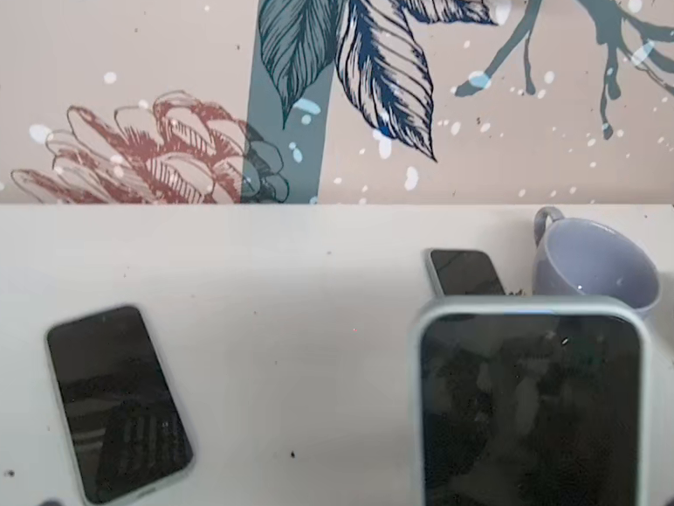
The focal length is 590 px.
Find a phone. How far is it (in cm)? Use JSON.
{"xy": [134, 453], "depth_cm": 40.2}
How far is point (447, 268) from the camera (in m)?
0.61
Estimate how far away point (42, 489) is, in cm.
38.2
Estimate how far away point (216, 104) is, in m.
0.58
